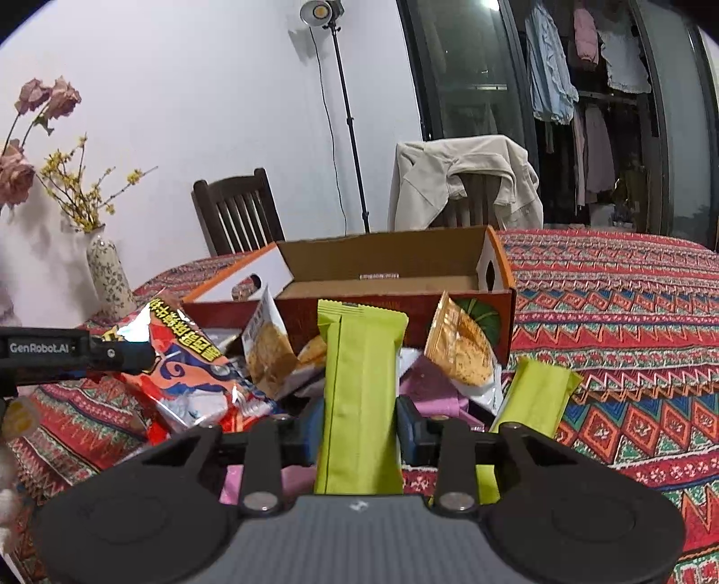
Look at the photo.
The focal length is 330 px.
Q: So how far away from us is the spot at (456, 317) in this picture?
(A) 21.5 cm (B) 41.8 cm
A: (A) 21.5 cm
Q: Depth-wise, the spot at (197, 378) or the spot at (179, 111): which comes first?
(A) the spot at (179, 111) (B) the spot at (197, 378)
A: (B) the spot at (197, 378)
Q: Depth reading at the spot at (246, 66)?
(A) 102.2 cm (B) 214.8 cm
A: (A) 102.2 cm
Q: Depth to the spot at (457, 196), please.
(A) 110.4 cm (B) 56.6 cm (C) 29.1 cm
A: (A) 110.4 cm
